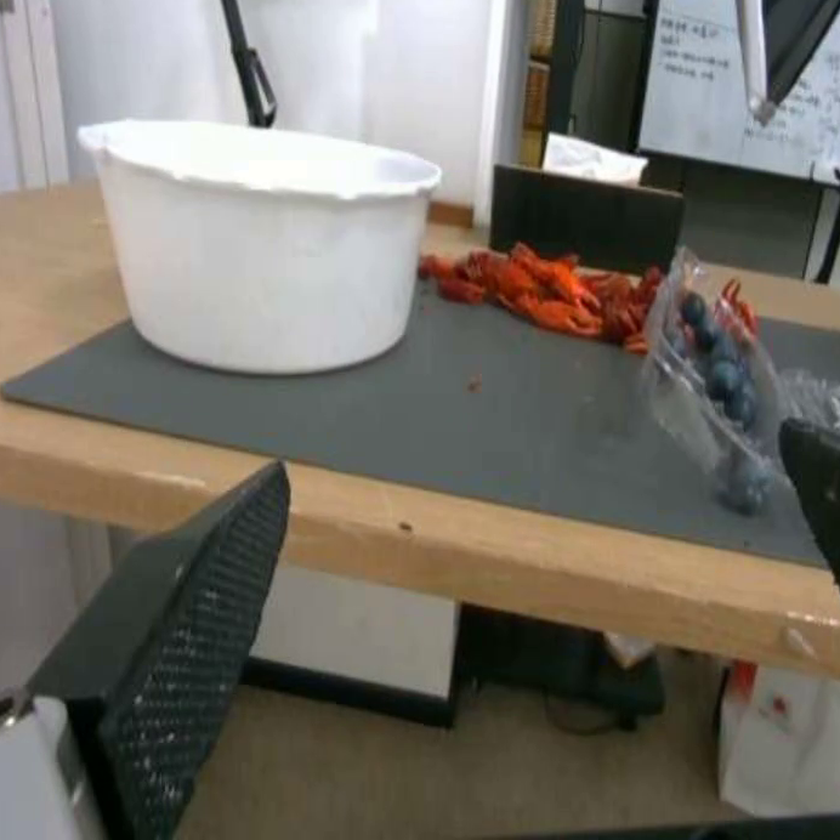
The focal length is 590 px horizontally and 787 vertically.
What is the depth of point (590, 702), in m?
1.23
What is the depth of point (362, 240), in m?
0.35
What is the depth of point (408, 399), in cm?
36.3
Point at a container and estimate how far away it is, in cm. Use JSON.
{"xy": [265, 243], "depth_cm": 32.4}
